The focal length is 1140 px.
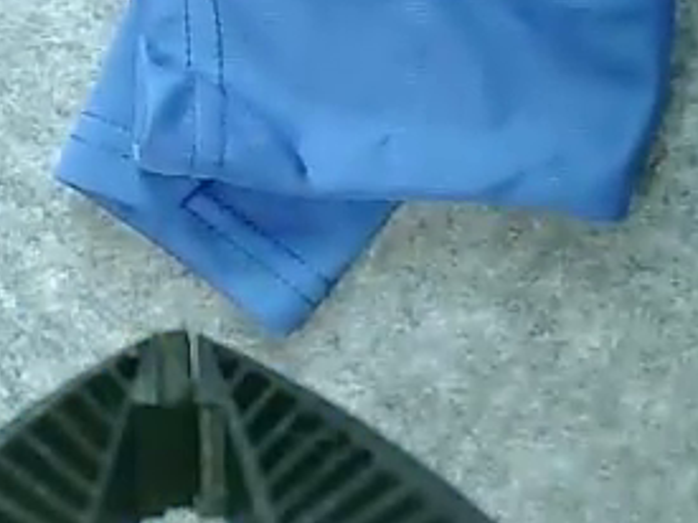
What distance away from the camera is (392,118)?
9.58 inches

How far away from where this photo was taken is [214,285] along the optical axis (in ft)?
0.86

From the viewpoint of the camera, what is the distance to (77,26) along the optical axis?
265mm

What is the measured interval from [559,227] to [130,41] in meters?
0.10

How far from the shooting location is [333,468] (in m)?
0.11

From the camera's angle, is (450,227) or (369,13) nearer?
(369,13)

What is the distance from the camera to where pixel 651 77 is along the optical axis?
232 mm

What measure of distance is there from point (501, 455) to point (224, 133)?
0.10 metres

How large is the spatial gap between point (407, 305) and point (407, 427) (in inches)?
1.12

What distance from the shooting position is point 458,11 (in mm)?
234

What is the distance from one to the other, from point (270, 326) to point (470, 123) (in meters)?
0.06

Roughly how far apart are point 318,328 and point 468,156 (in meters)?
0.06

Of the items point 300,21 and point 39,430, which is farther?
point 300,21

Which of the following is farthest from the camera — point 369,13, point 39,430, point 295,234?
point 295,234

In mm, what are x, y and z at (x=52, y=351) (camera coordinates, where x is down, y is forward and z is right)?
(22, 279, -73)

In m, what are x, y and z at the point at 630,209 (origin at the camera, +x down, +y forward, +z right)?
(-0.012, 0.256, 0.061)

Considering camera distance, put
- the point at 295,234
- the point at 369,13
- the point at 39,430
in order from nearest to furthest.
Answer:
the point at 39,430 → the point at 369,13 → the point at 295,234

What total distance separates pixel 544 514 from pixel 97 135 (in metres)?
0.13

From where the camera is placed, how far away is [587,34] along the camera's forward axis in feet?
0.75

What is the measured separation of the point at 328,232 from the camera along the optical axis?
0.844 ft

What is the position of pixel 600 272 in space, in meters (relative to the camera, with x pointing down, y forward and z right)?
(0.002, 0.259, 0.055)

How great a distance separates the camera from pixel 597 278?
0.26m
